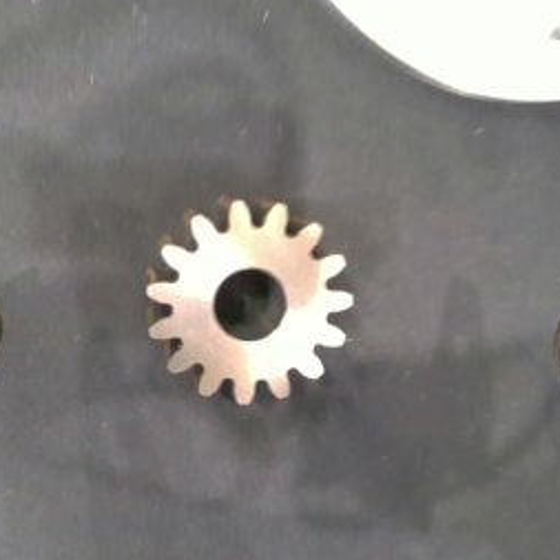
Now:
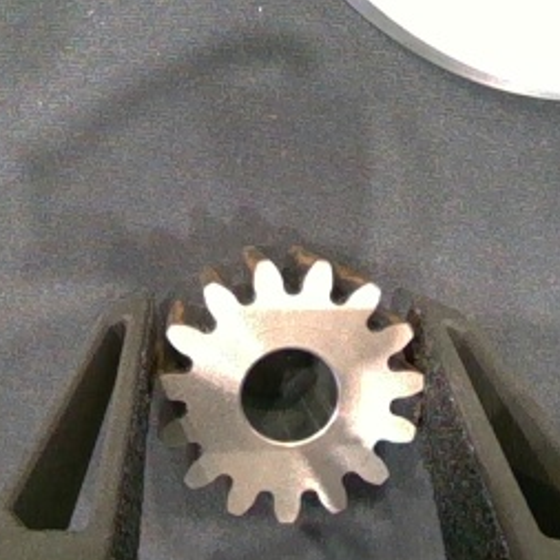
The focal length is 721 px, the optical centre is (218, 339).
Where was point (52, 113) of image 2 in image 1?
[98, 92]
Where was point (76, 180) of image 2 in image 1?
[114, 145]
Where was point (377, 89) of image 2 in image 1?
[352, 85]
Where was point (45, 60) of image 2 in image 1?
[94, 50]
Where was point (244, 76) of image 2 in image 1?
[249, 70]
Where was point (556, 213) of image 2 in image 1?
[488, 189]
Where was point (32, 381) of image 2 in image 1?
[71, 305]
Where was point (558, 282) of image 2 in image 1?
[488, 244]
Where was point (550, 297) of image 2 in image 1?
[481, 256]
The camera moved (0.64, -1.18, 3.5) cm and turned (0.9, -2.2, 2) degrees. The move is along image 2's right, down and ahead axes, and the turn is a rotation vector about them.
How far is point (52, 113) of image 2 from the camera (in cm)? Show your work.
Same point in image 1: (98, 92)
Lens distortion: small
Without the rotation = (98, 92) rotated by (-0.9, 2.2, -2) degrees = (119, 110)
Shift in x = 119 - 52 = 67 px
Pixels from centre = 119 - 218 = -99 px
Depth = (focal length · move right - pixels from centre · move ahead) / shift = (721 · 0.64 - (-99) · 3.5) / 67 = (461.44 - (-346.5)) / 67 = 807.94 / 67 = 12.1 cm
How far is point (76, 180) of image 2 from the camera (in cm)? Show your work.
Same point in image 1: (114, 145)
Lens distortion: small
Without the rotation = (114, 145) rotated by (-0.9, 2.2, -2) degrees = (136, 161)
Shift in x = 136 - 76 = 60 px
Pixels from centre = 136 - 218 = -82 px
Depth = (focal length · move right - pixels from centre · move ahead) / shift = (721 · 0.64 - (-82) · 3.5) / 60 = (461.44 - (-287)) / 60 = 748.44 / 60 = 12.5 cm
